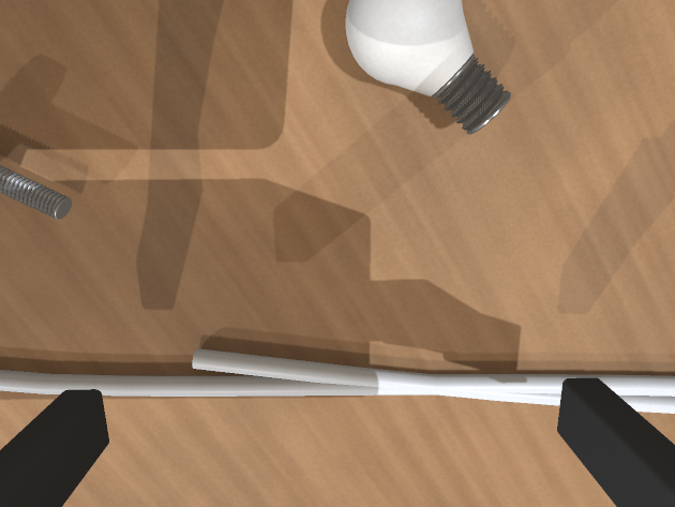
From the viewpoint of this photo, the bulb near [424, 53] is 82 millimeters away.
The spot at pixel [192, 436] sits 128 millimeters from the camera.
From where the picture was taken, the spot at pixel [319, 187] is about 109 millimeters away.
Relative to the camera, the bolt near [32, 193] sits at a depth of 101 millimeters.
